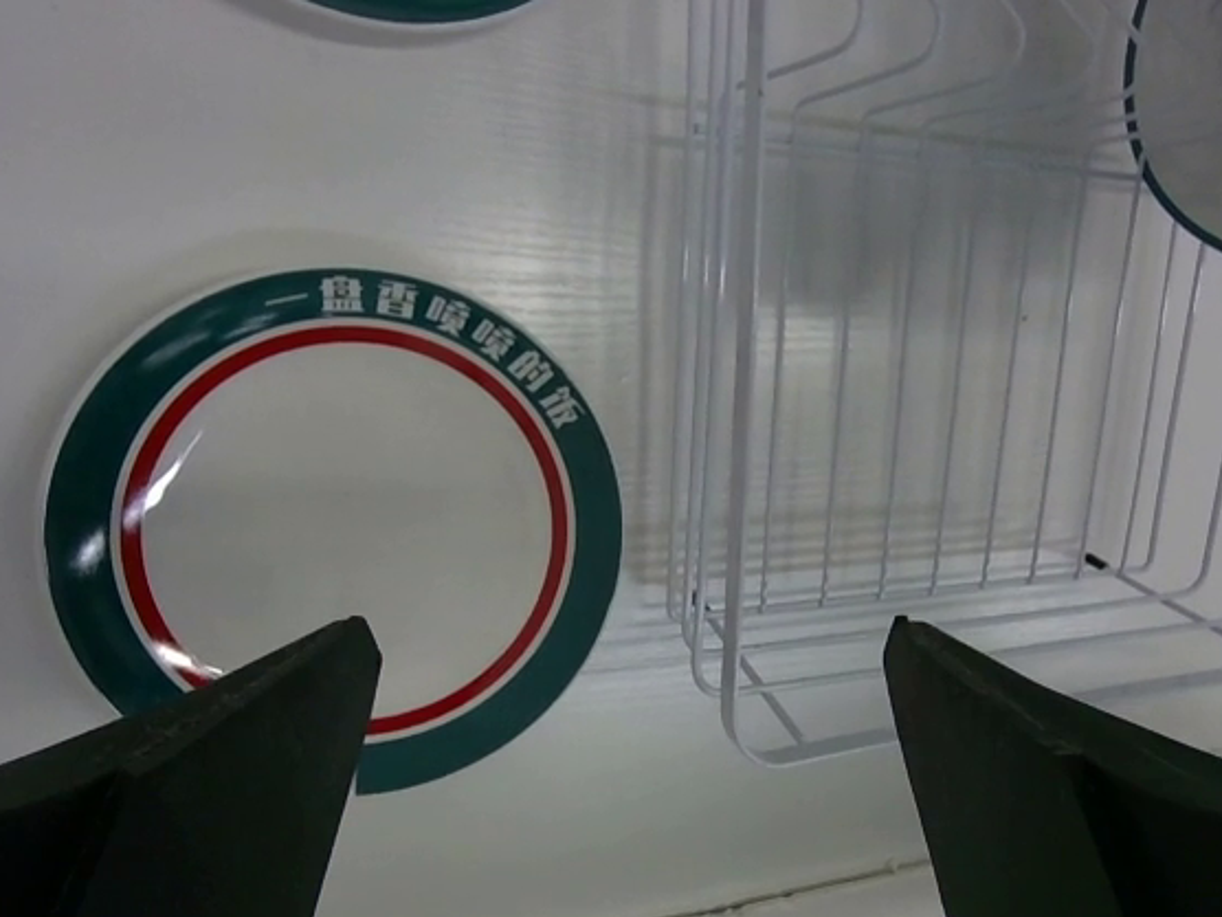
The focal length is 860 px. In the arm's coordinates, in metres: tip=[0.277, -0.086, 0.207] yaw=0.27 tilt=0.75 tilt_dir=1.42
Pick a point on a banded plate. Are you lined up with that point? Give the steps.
Banded plate: pixel (326, 506)
Going straight down, the gripper lands at: (461, 483)
Error right in the image ~ -0.050 m
Error up in the image ~ -0.007 m
Image right, in the arm's axes = (cos(yaw), sin(yaw)) = (cos(0.27), sin(0.27)) = (0.964, 0.267)
Image up, in the arm's axes = (-sin(yaw), cos(yaw)) = (-0.267, 0.964)
Move = error right * image right + error up * image up = -0.050 * (0.964, 0.267) + (-0.007) * (-0.267, 0.964) = (-0.046, -0.020) m
New position = tip + move = (0.277, -0.086) + (-0.046, -0.020) = (0.231, -0.106) m
Distance to move = sqrt((-0.046)**2 + (-0.020)**2) = 0.050 m
Lined up (within 0.02 m)? 0.050 >= 0.02, so no
